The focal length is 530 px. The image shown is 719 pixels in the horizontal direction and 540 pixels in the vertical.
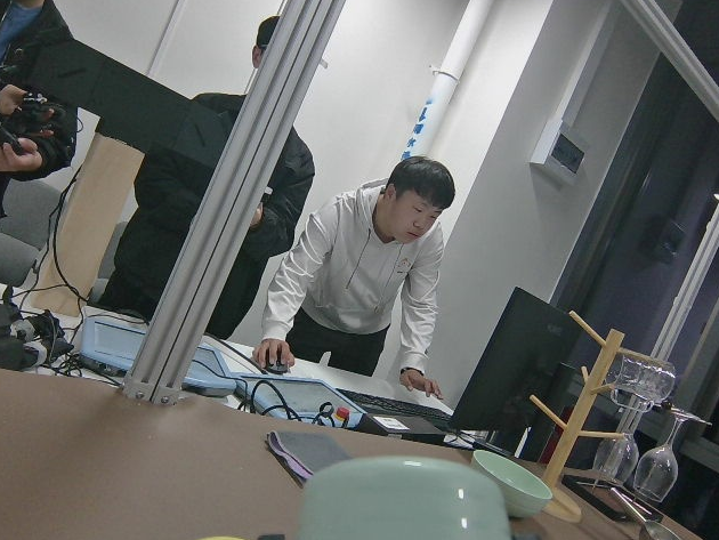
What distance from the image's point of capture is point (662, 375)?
955mm

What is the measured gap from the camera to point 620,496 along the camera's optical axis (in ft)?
3.662

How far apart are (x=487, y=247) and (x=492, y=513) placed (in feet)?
8.758

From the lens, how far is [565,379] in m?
1.236

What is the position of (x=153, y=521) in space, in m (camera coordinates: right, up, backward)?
(-0.178, -0.218, -0.458)

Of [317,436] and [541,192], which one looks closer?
[317,436]

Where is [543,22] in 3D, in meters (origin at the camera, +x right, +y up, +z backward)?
(0.876, 1.177, -2.521)

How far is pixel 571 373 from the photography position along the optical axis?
4.024 ft

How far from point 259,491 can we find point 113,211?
31.90 inches

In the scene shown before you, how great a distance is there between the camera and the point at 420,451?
946 mm

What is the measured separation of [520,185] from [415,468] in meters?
2.768

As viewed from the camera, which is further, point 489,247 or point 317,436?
point 489,247

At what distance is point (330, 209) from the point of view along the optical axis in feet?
5.674

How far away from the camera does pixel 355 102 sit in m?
2.810

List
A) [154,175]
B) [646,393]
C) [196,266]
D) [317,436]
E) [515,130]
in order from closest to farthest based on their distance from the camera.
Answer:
1. [196,266]
2. [317,436]
3. [646,393]
4. [154,175]
5. [515,130]

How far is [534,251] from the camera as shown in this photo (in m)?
2.940

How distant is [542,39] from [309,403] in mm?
2203

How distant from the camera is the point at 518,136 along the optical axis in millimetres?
2633

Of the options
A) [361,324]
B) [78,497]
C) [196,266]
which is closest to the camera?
[78,497]

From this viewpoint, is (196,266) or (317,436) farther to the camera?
(317,436)

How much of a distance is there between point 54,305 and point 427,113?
2057mm

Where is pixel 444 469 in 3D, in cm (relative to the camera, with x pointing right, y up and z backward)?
(2.2, -5.1, -13.5)

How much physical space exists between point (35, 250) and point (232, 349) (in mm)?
1217
